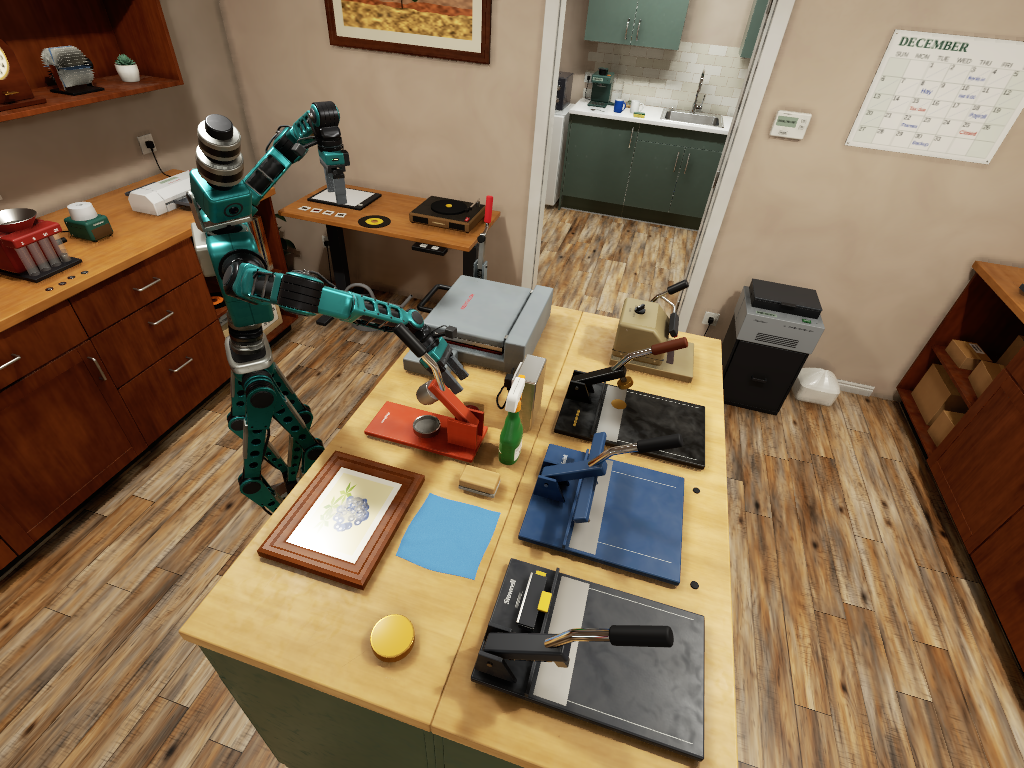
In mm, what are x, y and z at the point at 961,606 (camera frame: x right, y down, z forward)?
(1808, 895, 2087)

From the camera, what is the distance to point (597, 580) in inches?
42.73

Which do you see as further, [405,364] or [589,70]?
[589,70]

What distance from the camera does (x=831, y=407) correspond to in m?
3.020

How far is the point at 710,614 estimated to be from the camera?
3.424 feet

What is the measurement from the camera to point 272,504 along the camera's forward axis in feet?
6.125

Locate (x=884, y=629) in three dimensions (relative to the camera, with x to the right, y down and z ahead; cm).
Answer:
(142.9, 94.2, 199.0)

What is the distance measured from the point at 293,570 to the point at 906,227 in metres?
3.044

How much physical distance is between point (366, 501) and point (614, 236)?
13.485ft

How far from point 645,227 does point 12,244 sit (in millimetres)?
4486

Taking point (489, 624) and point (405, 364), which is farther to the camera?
point (405, 364)

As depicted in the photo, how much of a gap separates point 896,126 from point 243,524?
10.945 feet

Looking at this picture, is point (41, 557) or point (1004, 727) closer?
point (1004, 727)

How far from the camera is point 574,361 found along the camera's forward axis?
1.680 meters

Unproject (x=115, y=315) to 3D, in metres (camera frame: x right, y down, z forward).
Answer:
(-1.550, -0.268, 2.028)

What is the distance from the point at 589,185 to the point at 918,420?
10.892ft

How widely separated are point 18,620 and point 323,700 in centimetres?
161.8

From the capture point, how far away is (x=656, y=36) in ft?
14.138

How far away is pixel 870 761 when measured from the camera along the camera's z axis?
1.646m

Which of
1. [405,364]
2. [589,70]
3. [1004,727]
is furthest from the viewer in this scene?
[589,70]

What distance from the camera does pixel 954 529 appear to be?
238.6 centimetres

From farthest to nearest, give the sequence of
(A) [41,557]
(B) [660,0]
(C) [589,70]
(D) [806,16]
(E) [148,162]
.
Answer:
(C) [589,70], (B) [660,0], (E) [148,162], (D) [806,16], (A) [41,557]

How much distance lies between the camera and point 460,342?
1614mm
